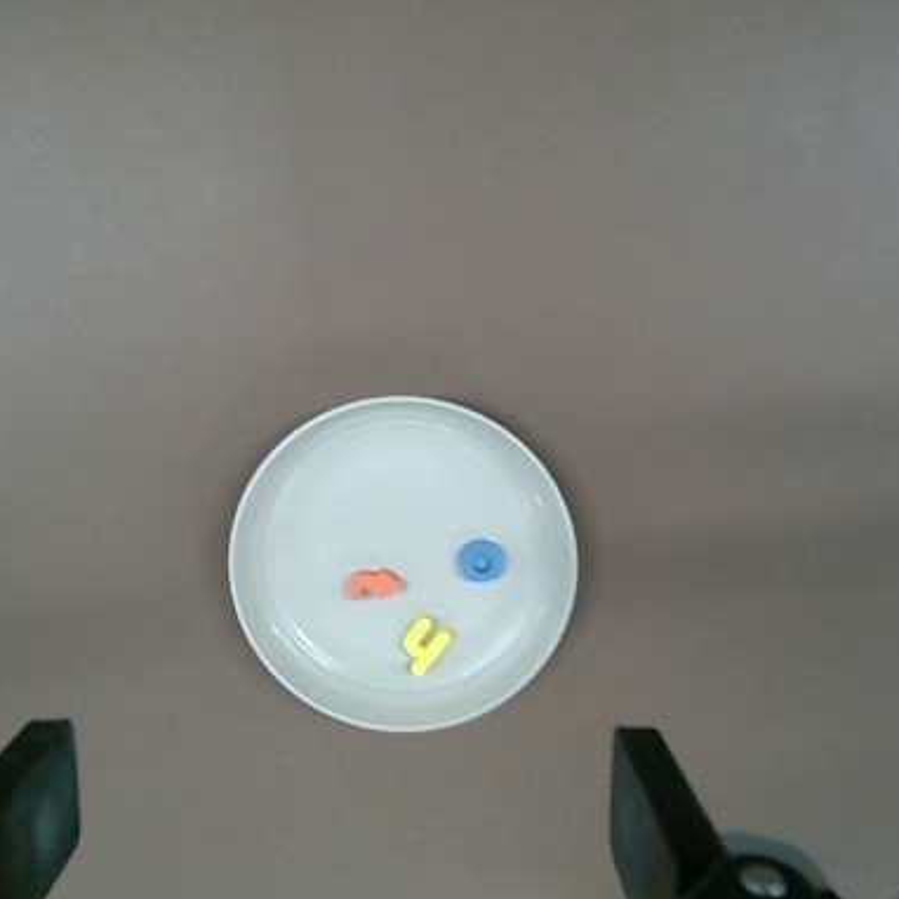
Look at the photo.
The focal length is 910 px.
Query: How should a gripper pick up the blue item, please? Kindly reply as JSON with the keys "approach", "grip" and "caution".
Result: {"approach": "Come straight down from above with the jaws nearly closed.", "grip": "Pinch the outer edges gently from opposite sides.", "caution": "Avoid pressing on the surface beneath it or nudging the things nearby."}
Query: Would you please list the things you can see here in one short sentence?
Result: I can see a pale round plate holding a small orange shape, a blue ring-like piece and a yellow piece shaped like a 4 or a y, all on a brownish surface, with dark gripper fingers at the bottom edge.
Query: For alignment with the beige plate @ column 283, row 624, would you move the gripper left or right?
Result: left
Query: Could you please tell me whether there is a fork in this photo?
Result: No, there is no fork in view.
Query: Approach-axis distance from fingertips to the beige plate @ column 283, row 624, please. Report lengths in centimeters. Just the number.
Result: 36.8
